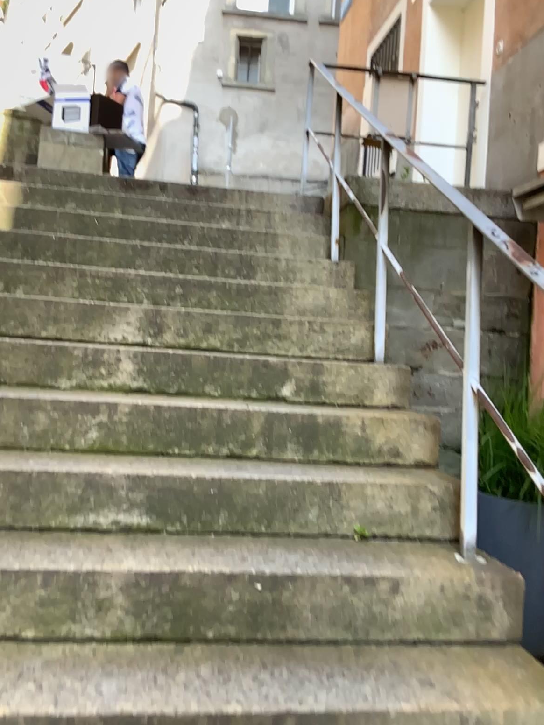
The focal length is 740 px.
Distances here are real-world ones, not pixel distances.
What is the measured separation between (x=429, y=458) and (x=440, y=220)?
2.05 metres

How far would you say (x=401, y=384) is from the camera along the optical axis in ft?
9.39

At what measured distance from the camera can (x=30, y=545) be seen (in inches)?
74.4

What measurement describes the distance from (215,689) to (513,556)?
5.46 ft

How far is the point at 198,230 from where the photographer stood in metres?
3.99

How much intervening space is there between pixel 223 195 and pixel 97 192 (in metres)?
0.75

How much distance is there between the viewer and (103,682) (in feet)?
5.05

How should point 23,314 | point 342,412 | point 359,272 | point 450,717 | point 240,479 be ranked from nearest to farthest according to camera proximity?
point 450,717 < point 240,479 < point 342,412 < point 23,314 < point 359,272

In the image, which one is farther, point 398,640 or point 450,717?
point 398,640

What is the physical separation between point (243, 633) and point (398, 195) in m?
2.88

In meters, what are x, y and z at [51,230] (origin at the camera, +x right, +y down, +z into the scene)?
(-1.11, -0.67, 3.74)

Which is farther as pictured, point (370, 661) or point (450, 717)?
point (370, 661)

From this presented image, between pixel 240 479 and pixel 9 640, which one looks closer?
pixel 9 640

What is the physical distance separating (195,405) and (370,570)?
92cm

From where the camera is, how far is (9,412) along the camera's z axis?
7.63 feet

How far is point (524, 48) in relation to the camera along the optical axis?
4.44m

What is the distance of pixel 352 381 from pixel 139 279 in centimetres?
111

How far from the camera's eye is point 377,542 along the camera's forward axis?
2.12m

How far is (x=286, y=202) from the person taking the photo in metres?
4.70

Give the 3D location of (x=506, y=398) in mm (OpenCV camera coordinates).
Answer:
(1005, 154, 3178)

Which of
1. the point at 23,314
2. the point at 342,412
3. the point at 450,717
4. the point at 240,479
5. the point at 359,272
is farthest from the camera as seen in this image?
the point at 359,272

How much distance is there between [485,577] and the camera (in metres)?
1.90

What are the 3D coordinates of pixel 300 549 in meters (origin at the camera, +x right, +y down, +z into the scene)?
(0.08, 0.50, 2.02)
